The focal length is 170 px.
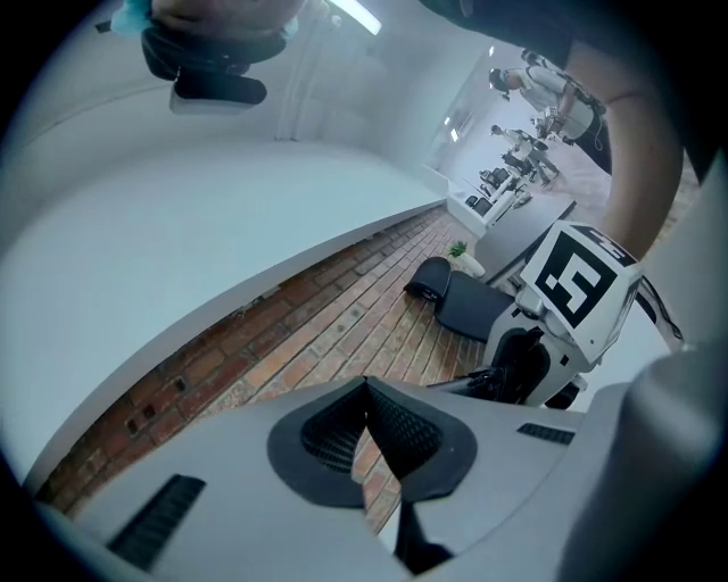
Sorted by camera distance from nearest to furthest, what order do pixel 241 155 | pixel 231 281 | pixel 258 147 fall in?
1. pixel 231 281
2. pixel 241 155
3. pixel 258 147

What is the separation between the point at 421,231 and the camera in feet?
4.413

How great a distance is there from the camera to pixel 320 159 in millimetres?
1137

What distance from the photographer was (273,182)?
67.4 cm

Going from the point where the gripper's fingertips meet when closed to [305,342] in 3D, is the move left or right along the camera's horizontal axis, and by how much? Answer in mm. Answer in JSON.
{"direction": "left", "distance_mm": 177}

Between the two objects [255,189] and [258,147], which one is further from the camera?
[258,147]

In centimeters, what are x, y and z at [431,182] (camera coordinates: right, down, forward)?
(110.5, -178.9, 239.8)

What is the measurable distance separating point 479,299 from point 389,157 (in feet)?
9.306

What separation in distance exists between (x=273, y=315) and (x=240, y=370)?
0.181m

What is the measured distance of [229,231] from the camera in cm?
42.0

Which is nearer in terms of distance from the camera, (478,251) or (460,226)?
(478,251)

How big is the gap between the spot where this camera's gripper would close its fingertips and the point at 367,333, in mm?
475

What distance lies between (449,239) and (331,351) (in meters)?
1.575

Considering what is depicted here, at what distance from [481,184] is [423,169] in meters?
2.499

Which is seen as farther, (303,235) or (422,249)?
(422,249)

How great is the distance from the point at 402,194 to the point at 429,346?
123.1 centimetres

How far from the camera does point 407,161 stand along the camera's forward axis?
2.343 metres

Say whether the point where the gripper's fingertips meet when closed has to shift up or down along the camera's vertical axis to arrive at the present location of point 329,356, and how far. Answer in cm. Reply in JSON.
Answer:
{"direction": "down", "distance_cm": 13.5}

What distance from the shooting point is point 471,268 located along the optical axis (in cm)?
105.7

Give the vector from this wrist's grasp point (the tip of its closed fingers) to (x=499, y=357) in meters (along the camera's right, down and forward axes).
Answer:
(0.149, 0.022, 0.050)

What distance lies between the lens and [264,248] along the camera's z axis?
1.438 ft

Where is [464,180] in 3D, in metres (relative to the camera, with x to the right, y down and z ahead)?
(2.609, -2.907, 3.590)

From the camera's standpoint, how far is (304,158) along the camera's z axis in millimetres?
1035

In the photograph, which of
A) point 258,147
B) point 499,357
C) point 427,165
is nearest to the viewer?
point 499,357

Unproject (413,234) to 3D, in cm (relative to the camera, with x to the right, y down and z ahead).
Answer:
(37.5, -43.5, 122.5)

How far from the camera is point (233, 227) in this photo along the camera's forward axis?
43.4 centimetres

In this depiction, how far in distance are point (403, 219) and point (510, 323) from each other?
1196mm
